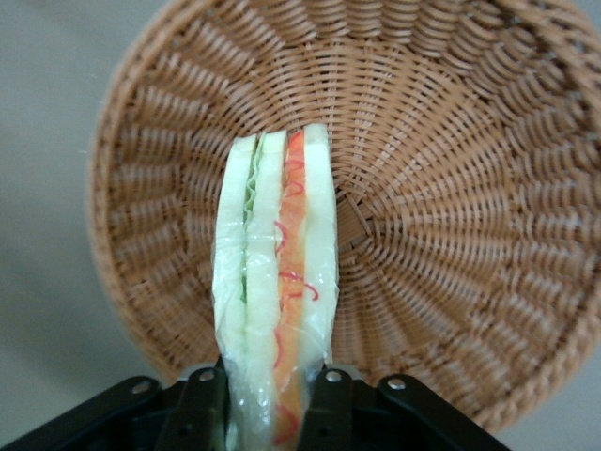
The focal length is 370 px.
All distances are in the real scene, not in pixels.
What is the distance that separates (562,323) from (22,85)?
14.75 inches

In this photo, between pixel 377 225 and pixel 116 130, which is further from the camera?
pixel 377 225

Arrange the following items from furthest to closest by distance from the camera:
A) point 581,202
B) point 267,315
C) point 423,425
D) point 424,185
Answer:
point 424,185 → point 581,202 → point 267,315 → point 423,425

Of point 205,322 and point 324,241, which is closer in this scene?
point 324,241

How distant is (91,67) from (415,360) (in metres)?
0.297

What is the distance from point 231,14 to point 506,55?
0.456 feet

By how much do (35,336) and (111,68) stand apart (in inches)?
9.19

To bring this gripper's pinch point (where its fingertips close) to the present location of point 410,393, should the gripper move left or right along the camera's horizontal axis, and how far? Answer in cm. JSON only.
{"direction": "right", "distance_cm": 4.4}

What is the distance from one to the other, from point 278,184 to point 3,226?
26.6cm

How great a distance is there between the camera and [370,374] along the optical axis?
254mm

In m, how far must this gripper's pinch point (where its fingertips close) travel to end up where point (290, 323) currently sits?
0.042

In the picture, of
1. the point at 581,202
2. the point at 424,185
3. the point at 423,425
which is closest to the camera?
the point at 423,425

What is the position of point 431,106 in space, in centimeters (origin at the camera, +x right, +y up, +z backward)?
(7.4, 7.1, -20.9)

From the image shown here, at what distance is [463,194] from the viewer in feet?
0.709

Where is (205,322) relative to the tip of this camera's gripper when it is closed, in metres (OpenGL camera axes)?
(-0.057, -0.012, -0.092)

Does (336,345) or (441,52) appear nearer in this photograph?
(441,52)

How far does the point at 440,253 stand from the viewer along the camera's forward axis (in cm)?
22.6

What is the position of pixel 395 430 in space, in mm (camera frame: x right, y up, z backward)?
(26, -56, -102)

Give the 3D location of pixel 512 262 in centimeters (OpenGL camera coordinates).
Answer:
(12.9, -2.0, -22.4)

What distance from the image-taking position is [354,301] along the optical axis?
0.247 m

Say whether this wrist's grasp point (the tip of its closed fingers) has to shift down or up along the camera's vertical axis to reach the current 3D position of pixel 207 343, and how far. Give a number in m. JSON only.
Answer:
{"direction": "down", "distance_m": 0.026}

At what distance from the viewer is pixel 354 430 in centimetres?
10.6

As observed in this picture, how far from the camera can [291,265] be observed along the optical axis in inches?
5.27

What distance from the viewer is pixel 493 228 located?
0.717 ft

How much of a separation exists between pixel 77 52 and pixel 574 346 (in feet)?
1.146

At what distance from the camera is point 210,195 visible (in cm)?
24.0

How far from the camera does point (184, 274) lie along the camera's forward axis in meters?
0.254
